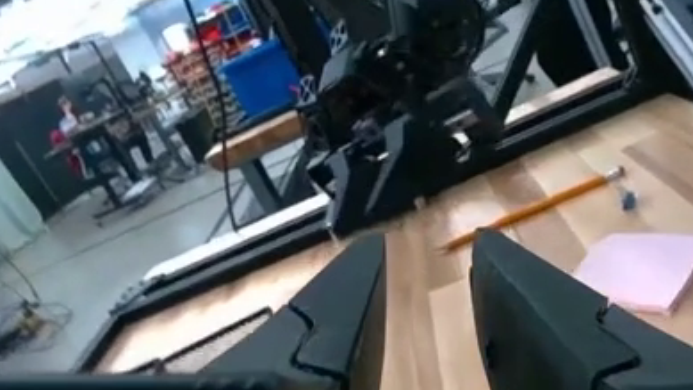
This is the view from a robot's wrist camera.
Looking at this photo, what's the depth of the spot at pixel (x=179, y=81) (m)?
5.28
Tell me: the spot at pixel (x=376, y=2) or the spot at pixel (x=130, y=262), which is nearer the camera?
spot at pixel (x=376, y=2)
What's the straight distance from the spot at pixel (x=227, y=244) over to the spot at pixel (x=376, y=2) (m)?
0.42
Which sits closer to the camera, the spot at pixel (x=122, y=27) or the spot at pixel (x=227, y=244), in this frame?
spot at pixel (x=227, y=244)
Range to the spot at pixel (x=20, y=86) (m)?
4.99
